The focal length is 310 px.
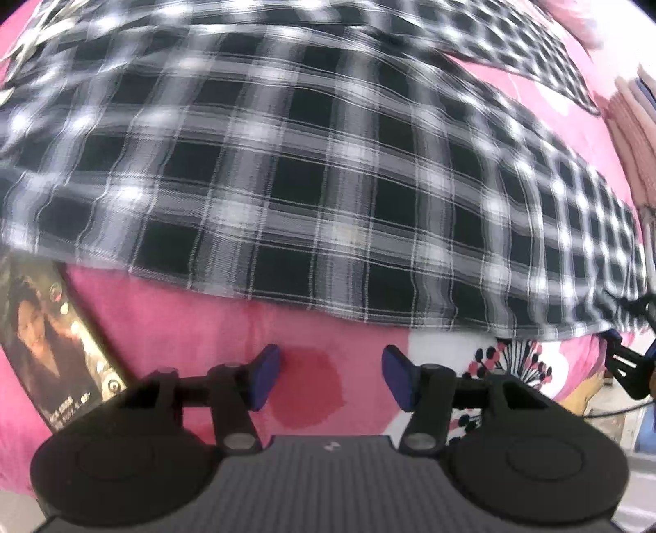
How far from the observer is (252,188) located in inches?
5.48

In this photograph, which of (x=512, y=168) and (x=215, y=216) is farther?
(x=512, y=168)

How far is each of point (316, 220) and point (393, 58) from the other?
0.452ft

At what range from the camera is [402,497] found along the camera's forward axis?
4.5cm

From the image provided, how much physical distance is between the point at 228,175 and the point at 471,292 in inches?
5.95

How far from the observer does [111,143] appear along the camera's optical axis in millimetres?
117

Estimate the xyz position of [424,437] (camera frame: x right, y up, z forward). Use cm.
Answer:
(2.1, -3.5, 6.3)

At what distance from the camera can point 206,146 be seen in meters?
0.132

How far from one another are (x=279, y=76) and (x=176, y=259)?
116mm

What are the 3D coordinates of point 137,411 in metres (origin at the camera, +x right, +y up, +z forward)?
(-0.051, -0.033, 0.065)

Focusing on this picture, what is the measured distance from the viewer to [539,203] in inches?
8.00

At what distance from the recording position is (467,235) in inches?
6.90

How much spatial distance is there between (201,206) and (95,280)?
2.57 inches

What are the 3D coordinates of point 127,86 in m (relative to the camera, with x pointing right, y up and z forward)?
(-0.115, 0.112, 0.119)

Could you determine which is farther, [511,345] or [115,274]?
[511,345]

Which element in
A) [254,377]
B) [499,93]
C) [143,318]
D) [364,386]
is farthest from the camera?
[499,93]

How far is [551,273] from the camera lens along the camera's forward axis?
204 mm

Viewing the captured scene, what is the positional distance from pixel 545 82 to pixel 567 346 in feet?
0.998

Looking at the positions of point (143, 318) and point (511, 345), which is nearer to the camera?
point (143, 318)

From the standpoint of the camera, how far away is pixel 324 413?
154 mm

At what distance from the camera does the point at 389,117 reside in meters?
0.163

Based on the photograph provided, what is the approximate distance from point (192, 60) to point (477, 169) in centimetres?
19.4

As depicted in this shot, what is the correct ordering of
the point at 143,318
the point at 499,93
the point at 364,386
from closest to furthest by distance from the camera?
1. the point at 143,318
2. the point at 364,386
3. the point at 499,93
